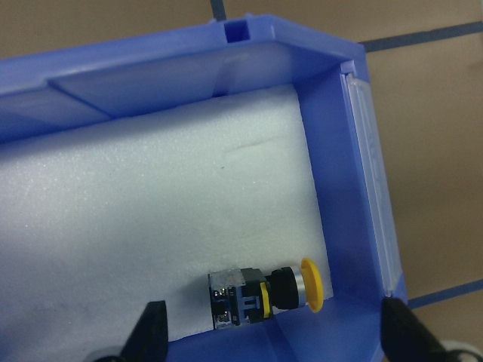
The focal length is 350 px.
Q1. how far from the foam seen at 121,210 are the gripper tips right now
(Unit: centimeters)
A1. ~13.9 cm

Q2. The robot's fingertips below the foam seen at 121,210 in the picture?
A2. yes

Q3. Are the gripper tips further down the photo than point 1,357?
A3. no

